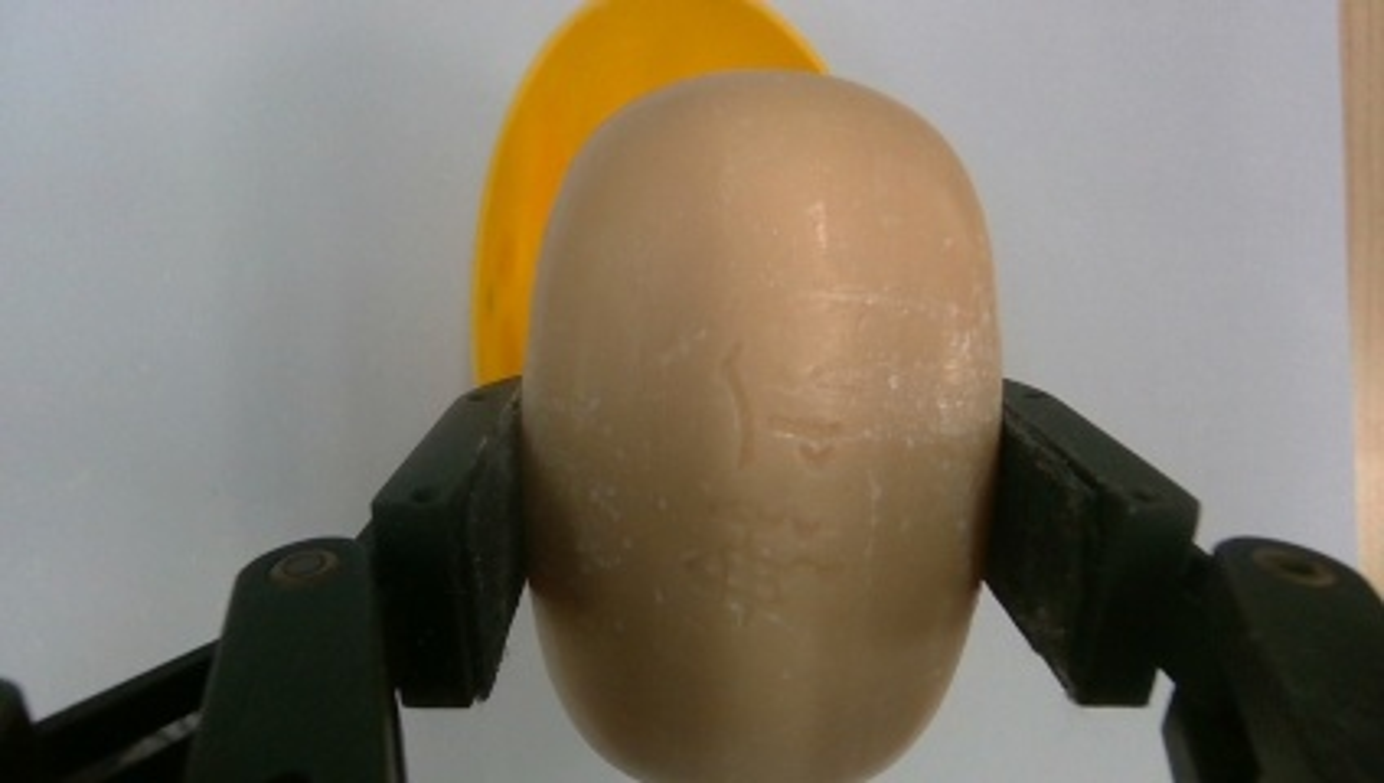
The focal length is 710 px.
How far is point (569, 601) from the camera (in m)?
0.073
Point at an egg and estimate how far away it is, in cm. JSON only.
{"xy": [762, 373], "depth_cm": 6.5}
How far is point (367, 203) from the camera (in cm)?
16.9
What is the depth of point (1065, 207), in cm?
18.6
